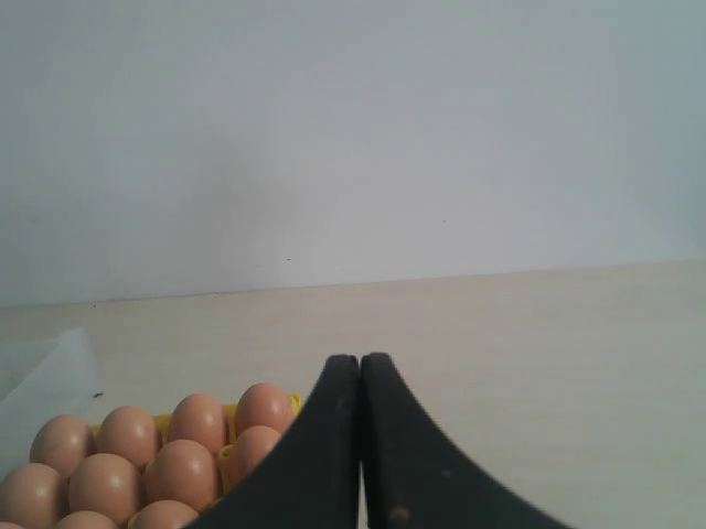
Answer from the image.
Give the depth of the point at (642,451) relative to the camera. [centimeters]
Depth: 41 cm.
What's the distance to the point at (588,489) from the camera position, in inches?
That's 15 in.
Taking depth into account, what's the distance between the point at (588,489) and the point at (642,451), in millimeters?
Estimated: 62 mm.
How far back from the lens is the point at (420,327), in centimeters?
Roughly 61 cm from the viewpoint.
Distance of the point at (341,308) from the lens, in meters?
Close to 0.66 m.
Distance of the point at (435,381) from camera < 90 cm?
yes
